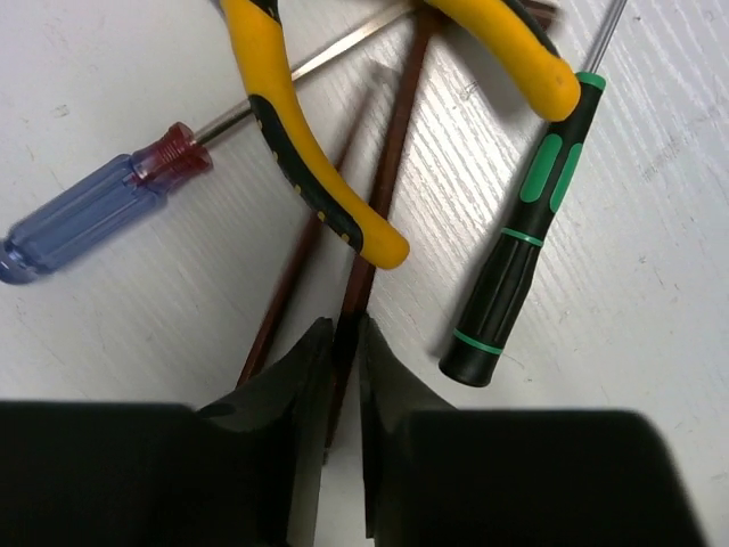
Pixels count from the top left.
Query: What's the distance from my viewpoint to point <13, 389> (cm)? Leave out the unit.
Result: 15.6
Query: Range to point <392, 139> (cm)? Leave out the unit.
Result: 13.6
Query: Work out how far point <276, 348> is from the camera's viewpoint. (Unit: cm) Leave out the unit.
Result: 15.3
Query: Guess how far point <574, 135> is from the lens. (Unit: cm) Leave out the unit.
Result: 12.8
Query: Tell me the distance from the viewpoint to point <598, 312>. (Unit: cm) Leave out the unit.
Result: 15.0
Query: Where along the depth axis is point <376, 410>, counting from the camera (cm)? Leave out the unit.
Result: 7.7
